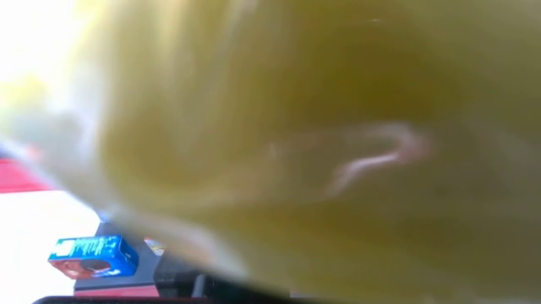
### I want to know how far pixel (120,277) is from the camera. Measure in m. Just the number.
0.610

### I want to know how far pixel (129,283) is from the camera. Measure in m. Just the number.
0.587

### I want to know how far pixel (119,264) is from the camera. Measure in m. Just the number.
0.586

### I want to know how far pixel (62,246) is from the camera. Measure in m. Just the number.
0.553

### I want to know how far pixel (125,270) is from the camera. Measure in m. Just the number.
0.603

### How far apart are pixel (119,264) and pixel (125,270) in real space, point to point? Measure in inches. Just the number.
1.1

